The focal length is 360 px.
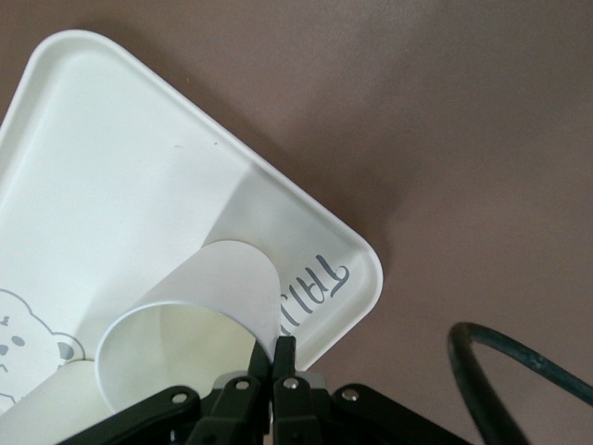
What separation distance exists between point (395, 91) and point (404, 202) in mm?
59

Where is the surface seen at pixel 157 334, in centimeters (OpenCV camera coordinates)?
(-7.0, 5.5, 17.7)

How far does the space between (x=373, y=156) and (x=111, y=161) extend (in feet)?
0.475

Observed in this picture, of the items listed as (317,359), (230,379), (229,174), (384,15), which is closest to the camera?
(230,379)

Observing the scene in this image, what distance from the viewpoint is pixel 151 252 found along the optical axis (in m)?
0.218

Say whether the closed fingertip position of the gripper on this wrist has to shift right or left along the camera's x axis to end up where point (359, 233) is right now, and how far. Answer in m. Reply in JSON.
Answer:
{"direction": "right", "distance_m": 0.046}

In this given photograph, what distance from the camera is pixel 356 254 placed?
20.6 cm

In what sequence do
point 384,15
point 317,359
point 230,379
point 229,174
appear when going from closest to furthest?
point 230,379, point 384,15, point 229,174, point 317,359

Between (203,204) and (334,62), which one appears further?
(203,204)

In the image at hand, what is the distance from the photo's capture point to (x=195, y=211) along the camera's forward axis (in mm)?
206

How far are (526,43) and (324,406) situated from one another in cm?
18.2

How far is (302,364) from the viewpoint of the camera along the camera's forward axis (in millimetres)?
226

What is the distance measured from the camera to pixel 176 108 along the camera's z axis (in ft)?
0.610

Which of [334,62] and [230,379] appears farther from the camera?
[334,62]

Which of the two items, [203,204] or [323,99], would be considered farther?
[203,204]

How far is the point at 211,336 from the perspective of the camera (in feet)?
0.663

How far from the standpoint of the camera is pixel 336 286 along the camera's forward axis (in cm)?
21.4

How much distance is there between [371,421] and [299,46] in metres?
0.162

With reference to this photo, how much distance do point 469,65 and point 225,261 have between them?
5.95 inches

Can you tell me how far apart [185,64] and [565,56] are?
0.603 feet

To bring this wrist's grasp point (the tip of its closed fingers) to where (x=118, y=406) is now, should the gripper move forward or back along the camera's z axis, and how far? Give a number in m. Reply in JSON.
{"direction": "back", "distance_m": 0.020}

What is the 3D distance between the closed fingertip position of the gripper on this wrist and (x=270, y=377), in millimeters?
36

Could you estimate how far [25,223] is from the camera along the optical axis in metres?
0.218

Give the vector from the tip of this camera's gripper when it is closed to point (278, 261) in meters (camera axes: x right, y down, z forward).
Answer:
(-0.001, -0.037, 0.049)

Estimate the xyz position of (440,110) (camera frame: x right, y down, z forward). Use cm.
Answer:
(7.2, -5.7, 18.0)

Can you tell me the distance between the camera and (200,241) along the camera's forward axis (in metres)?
0.213

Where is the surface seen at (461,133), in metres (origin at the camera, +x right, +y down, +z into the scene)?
(0.084, -0.046, 0.183)
